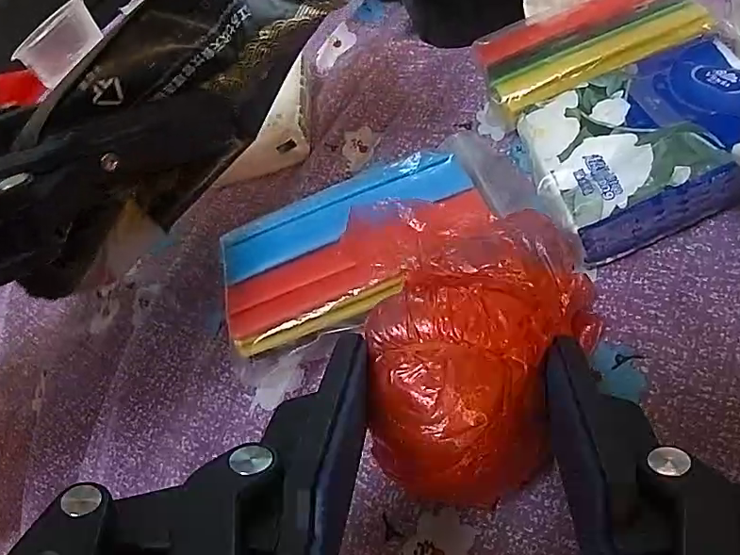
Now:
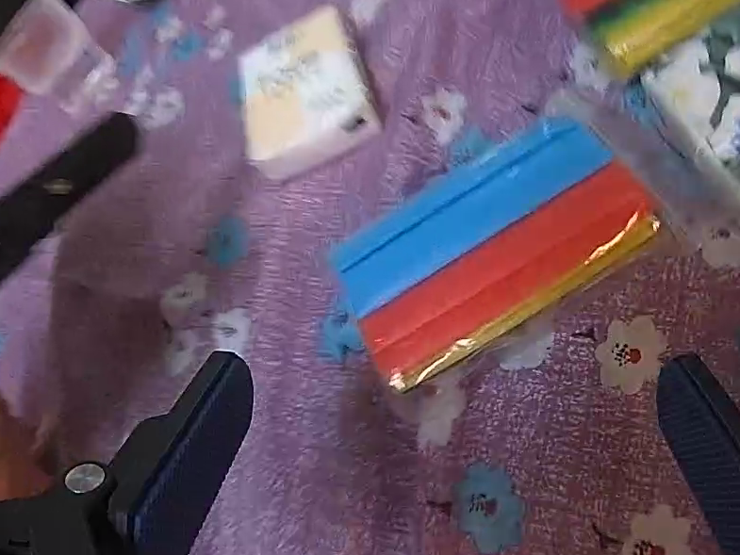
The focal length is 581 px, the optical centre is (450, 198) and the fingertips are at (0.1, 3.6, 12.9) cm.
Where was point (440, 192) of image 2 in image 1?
[322, 198]
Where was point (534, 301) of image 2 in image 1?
[365, 292]
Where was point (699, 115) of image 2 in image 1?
[551, 151]
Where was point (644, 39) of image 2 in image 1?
[533, 90]
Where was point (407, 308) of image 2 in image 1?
[261, 285]
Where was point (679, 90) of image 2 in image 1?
[539, 129]
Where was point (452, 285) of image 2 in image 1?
[302, 271]
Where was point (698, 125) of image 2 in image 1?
[548, 159]
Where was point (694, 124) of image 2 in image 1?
[545, 159]
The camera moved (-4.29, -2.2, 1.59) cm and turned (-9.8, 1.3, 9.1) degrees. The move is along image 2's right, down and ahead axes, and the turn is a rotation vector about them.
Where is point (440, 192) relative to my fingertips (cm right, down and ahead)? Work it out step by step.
Match in image 1: (322, 198)
Lens distortion: small
Corrected for the turn = (322, 198) rotated by (9.8, -1.3, -9.1) degrees = (300, 120)
Shift in x = 300 - 440 = -140 px
Pixels from centre = 300 - 450 = -150 px
Depth = (focal length · move right - pixels from centre · move ahead) / shift = (581 · (-4.29) - (-150) · 1.59) / (-140) = (-2492.49 - (-238.5)) / (-140) = -2253.99 / (-140) = 16.1 cm
Right of the camera = (x - centre x) · depth / focal length = (440 - 450) · 16.1 / 581 = -0.3 cm
Down from the camera = (y - centre y) · depth / focal length = (192 - 198) · 16.1 / 581 = -0.2 cm
Offset = (right, down, depth) - fingertips = (-0.3, -0.2, 16.1) - (0.1, 3.6, 12.9) = (-0.4, -3.8, 3.2) cm
If I closed now, would that point be between the fingertips? no
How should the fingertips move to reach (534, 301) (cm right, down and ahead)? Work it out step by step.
Match in image 1: (365, 292)
Lens distortion: small
Corrected for the turn = (365, 292) rotated by (9.8, -1.3, -9.1) degrees = (361, 205)
Shift in x = 361 - 534 = -173 px
Pixels from centre = 361 - 450 = -89 px
Depth = (focal length · move right - pixels from centre · move ahead) / shift = (581 · (-4.29) - (-89) · 1.59) / (-173) = (-2492.49 - (-141.51)) / (-173) = -2350.98 / (-173) = 13.6 cm
Right of the camera = (x - centre x) · depth / focal length = (534 - 450) · 13.6 / 581 = 2.0 cm
Down from the camera = (y - centre y) · depth / focal length = (301 - 198) · 13.6 / 581 = 2.4 cm
Offset = (right, down, depth) - fingertips = (2.0, 2.4, 13.6) - (0.1, 3.6, 12.9) = (1.9, -1.2, 0.7) cm
If I closed now, would that point be between the fingertips? maybe
